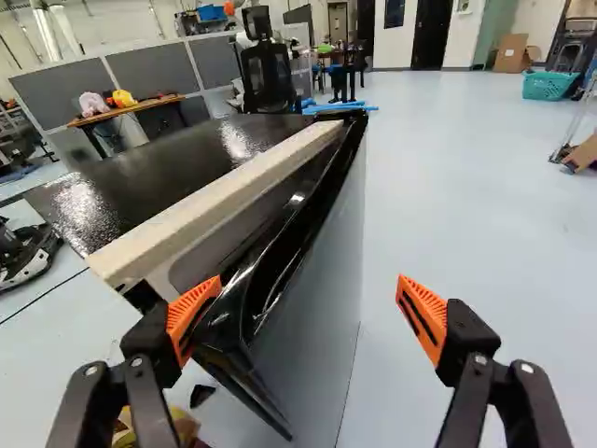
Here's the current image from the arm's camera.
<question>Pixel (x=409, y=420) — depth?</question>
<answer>0.67 meters</answer>
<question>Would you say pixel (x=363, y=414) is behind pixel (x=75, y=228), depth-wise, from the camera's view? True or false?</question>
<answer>true</answer>
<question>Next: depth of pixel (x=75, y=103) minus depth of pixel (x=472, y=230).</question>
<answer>0.85 meters</answer>
